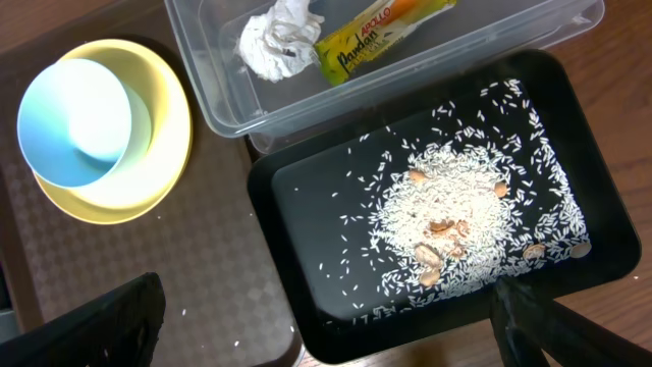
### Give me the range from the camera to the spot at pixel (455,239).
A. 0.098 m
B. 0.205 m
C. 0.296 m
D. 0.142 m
C.

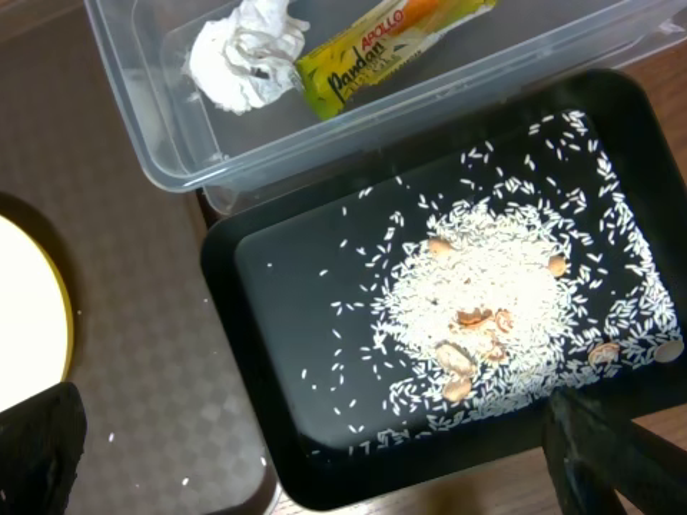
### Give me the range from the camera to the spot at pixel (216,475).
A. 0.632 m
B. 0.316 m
B.

